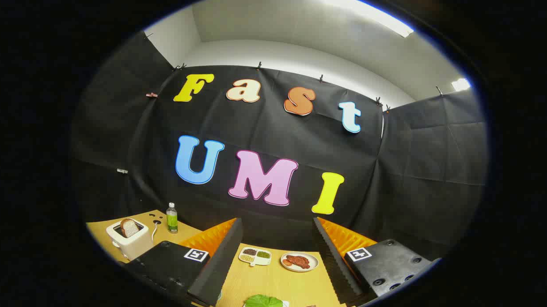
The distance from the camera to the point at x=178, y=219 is 70.5cm.
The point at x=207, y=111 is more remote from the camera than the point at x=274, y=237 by 12.5cm.
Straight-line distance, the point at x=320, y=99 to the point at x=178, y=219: 134.5cm.
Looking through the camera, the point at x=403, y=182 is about 63.4cm away.
